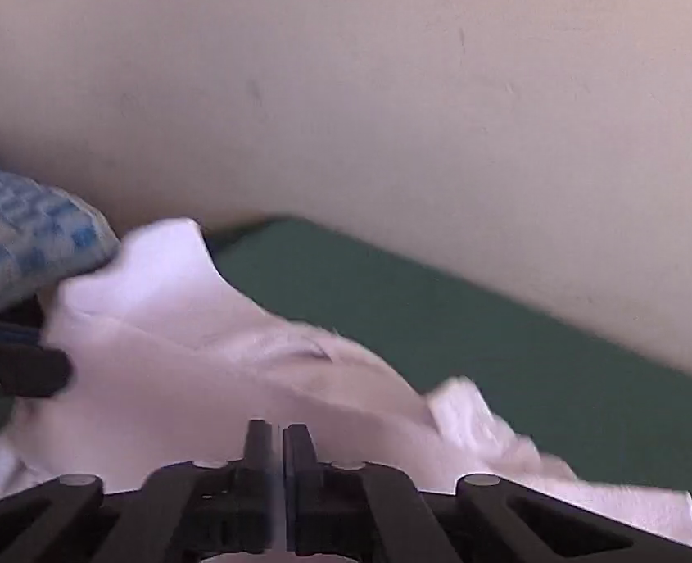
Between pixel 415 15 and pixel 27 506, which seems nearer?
pixel 27 506

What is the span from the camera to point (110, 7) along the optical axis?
0.422 meters

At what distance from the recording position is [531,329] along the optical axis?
30.0 centimetres

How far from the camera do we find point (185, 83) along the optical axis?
0.415 metres

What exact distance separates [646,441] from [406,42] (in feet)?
0.742

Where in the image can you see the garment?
(214,326)

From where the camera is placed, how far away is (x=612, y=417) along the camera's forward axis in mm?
249

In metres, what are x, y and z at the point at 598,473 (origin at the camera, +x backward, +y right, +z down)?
(-0.225, 0.104, 0.076)

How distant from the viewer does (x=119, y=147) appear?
50.1 centimetres

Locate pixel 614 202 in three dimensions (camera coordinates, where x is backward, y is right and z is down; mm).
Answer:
(-275, 131, -38)

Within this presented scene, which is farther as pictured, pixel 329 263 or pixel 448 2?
pixel 329 263

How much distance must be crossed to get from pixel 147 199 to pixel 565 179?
14.21 inches

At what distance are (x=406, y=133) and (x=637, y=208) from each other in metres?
0.132

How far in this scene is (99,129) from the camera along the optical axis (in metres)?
0.506

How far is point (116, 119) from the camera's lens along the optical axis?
0.485 meters

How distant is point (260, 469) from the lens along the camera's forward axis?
0.346ft

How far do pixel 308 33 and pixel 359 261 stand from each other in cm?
13.6
